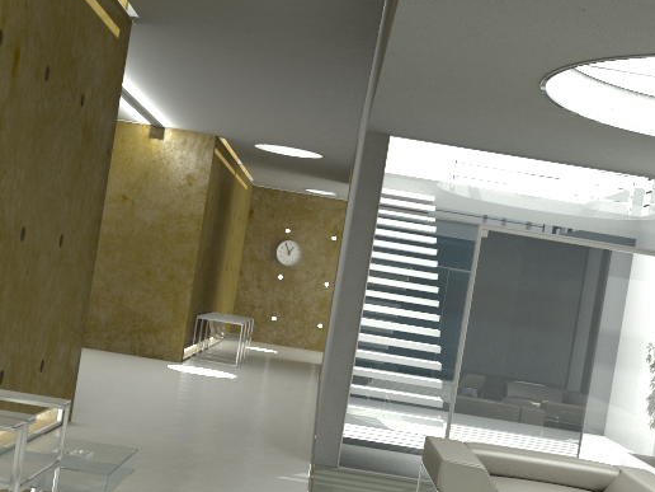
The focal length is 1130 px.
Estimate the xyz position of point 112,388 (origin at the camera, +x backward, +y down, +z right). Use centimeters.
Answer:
(-1189, 151, -228)

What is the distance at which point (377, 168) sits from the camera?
357 inches

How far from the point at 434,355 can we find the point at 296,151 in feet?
28.4

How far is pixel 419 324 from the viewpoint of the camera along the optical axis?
902 cm

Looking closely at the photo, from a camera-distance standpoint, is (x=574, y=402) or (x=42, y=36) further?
(x=574, y=402)

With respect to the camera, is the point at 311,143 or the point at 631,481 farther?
the point at 311,143

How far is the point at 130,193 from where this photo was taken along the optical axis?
53.2 ft

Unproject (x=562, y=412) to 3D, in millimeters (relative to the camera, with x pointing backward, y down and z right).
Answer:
(-8955, 1336, 1892)

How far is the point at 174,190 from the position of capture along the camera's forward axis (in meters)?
16.2

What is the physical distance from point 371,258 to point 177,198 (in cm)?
764

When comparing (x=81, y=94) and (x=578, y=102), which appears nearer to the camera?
(x=578, y=102)

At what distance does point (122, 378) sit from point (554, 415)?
584 centimetres

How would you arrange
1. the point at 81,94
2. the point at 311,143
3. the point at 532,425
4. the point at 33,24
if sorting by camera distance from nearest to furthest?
the point at 33,24, the point at 81,94, the point at 532,425, the point at 311,143

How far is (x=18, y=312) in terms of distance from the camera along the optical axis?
7.17 meters

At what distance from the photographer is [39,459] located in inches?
230

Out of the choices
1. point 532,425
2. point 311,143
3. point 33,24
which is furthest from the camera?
point 311,143

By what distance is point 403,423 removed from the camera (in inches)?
354

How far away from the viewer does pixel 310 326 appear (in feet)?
79.0

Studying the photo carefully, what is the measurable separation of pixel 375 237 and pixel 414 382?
1.21 meters

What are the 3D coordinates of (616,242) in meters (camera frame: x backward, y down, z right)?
(-9.04, -0.03, 2.32)

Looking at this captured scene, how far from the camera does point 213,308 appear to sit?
19.8m

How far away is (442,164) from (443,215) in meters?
0.41

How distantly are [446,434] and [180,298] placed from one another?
7886 mm
